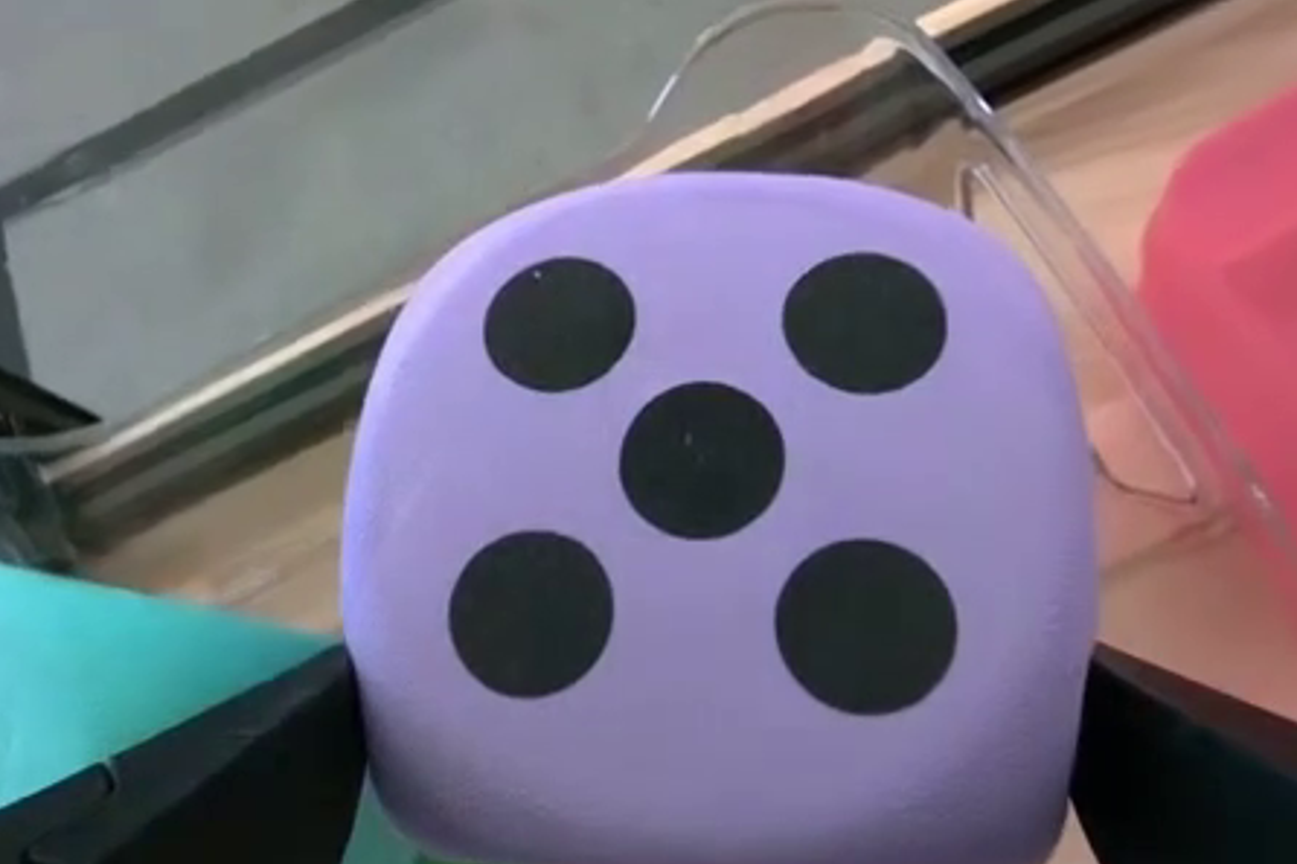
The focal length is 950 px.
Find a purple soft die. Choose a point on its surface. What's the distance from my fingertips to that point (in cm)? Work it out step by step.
Where the fingertips would meet: pixel (717, 679), depth ≈ 11.0 cm
Purple soft die: pixel (722, 493), depth ≈ 9.4 cm
Ahead = object depth − fingertip depth = 9.4 − 11.0 = -1.6 cm
Right of the fingertips ≈ -0.1 cm
Down from the fingertips ≈ -2.1 cm
Total distance = √(ahead² + right² + down²) = √((-1.6)² + (-0.1)² + (-2.1)²) = 2.6 cm
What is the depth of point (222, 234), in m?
1.43
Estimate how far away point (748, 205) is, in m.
0.10
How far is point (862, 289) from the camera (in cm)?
9.8
